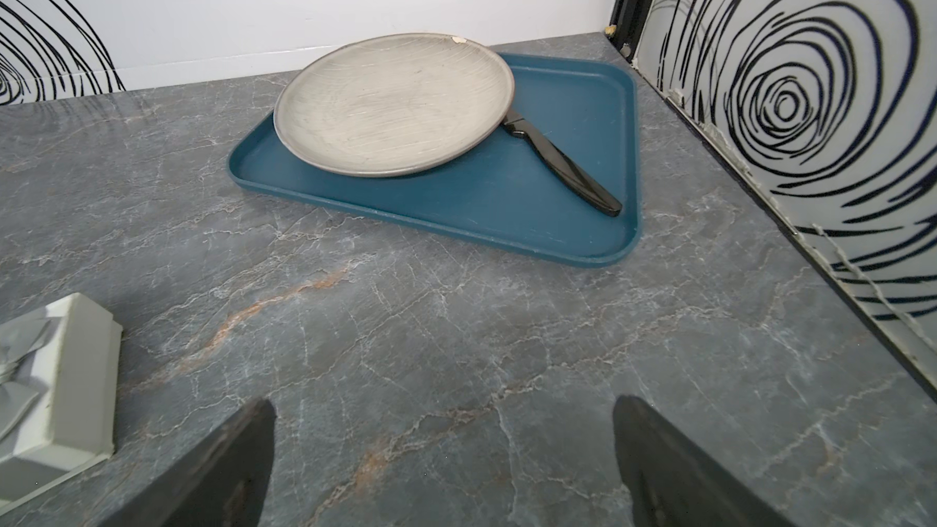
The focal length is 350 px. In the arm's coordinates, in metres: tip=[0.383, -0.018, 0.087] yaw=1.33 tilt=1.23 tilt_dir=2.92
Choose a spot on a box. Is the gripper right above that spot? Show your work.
Box: pixel (57, 441)
Going straight down, the gripper lands at: (456, 476)
Error right in the image ≈ -0.166 m
Error up in the image ≈ 0.007 m
Image right, in the arm's axes = (cos(yaw), sin(yaw)) = (cos(1.33), sin(1.33)) = (0.238, 0.971)
Image up, in the arm's axes = (-sin(yaw), cos(yaw)) = (-0.971, 0.238)
Move = error right * image right + error up * image up = -0.166 * (0.238, 0.971) + 0.007 * (-0.971, 0.238) = (-0.046, -0.160) m
Goal = tip + move = (0.383, -0.018) + (-0.046, -0.160) = (0.337, -0.178) m
Length of the move = sqrt((-0.046)^2 + (-0.160)^2) = 0.166 m
Lined up (within 0.02 m)? 0.166 >= 0.02, so no
